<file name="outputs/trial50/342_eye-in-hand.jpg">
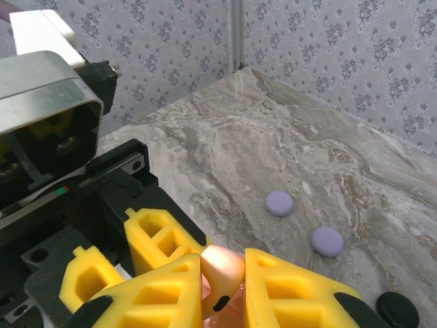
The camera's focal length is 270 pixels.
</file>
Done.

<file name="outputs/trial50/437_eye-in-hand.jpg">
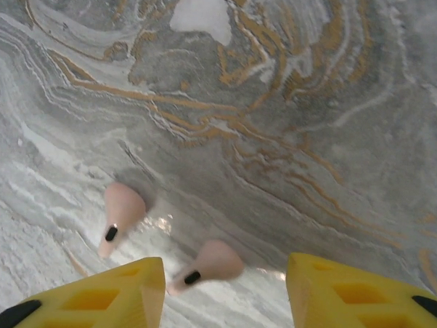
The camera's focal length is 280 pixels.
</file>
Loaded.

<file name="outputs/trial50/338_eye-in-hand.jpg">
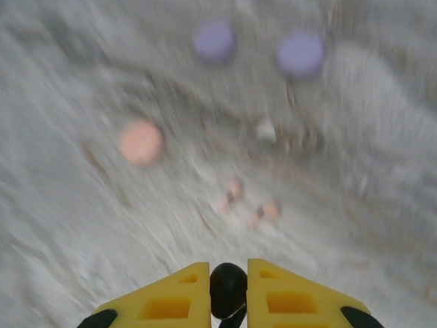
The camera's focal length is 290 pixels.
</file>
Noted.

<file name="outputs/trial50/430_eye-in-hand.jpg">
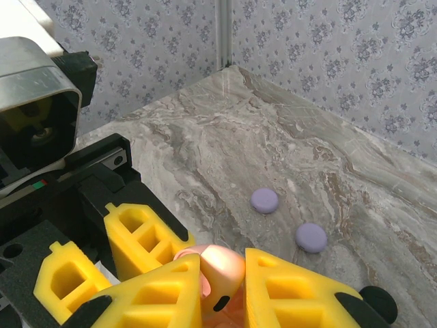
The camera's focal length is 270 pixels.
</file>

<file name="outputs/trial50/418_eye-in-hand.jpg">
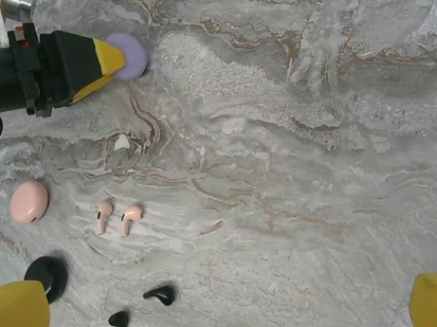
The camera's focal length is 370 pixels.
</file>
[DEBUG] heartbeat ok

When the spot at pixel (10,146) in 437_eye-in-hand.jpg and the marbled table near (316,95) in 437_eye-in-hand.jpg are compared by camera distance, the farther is the spot at pixel (10,146) in 437_eye-in-hand.jpg.
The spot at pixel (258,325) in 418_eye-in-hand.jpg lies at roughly 27.4 centimetres from the camera.
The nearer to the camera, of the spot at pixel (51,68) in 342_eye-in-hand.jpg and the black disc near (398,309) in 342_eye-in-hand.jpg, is the spot at pixel (51,68) in 342_eye-in-hand.jpg.
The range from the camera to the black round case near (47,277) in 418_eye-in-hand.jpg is 37.1 centimetres.
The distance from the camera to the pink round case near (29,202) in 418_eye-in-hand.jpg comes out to 41.6 centimetres.
